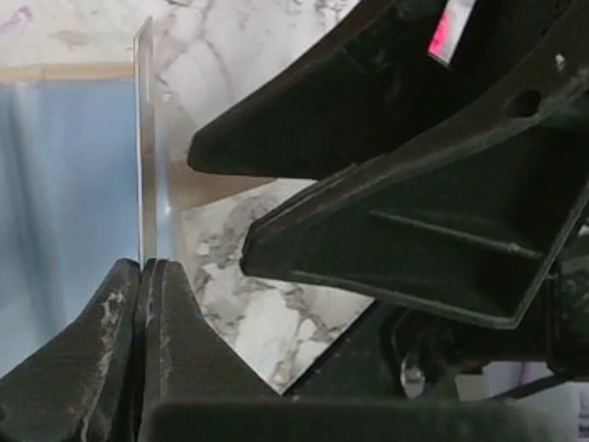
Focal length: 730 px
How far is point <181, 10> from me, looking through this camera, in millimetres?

318 mm.

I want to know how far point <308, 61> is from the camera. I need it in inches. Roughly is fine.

9 in.

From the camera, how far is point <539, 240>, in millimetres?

213 mm.

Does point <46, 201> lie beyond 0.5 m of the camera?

No.

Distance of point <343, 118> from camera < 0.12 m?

No.

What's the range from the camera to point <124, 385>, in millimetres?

85 mm.

